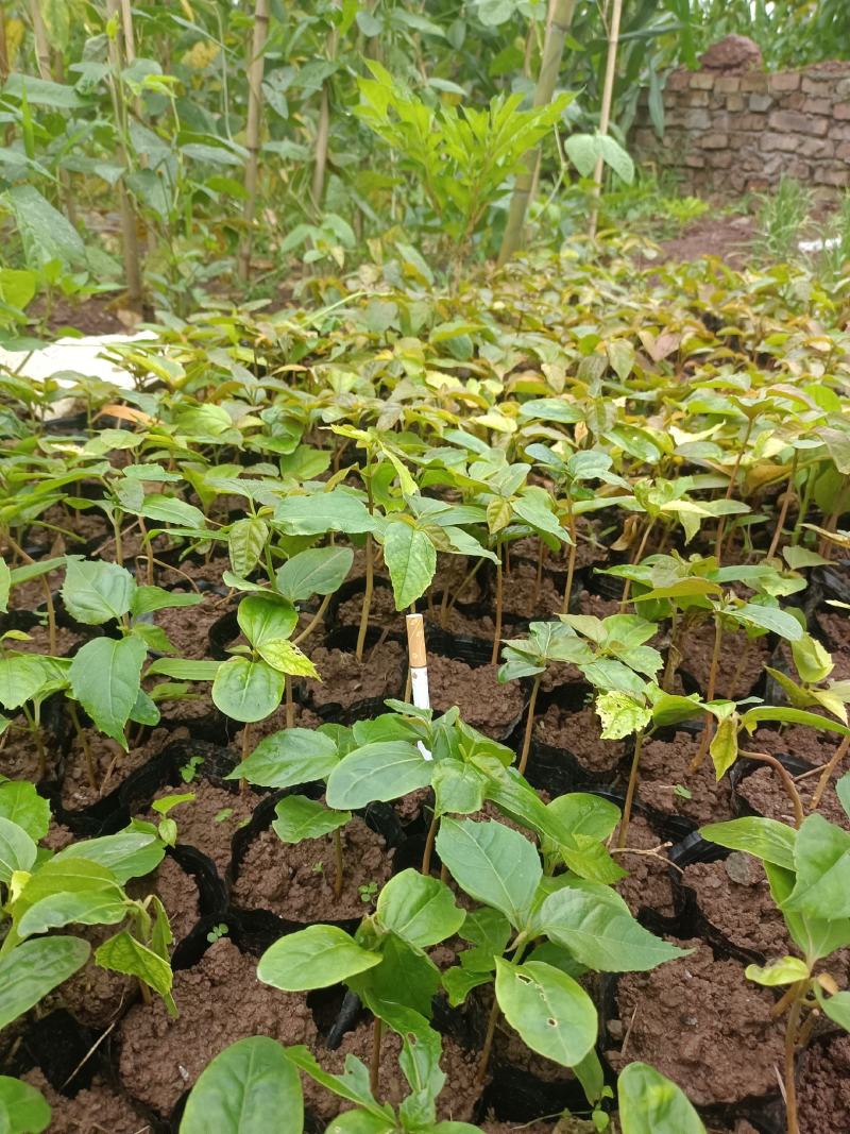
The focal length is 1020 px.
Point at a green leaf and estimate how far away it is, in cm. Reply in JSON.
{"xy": [601, 930], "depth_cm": 44.7}
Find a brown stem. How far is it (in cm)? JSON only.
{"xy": [710, 696], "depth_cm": 66.9}
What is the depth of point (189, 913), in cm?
57.5
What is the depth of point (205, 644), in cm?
76.5
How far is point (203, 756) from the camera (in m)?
0.664
